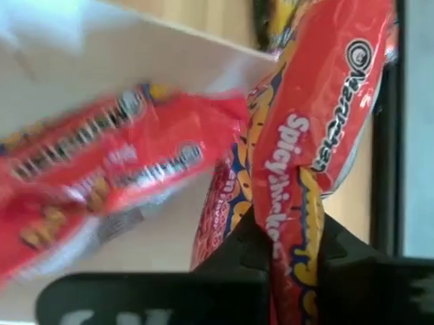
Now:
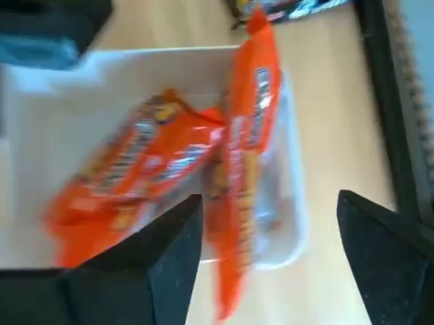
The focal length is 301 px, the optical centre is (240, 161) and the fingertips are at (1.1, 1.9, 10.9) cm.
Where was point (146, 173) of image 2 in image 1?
[107, 168]
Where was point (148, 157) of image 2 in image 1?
[118, 145]
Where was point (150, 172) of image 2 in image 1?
[114, 168]
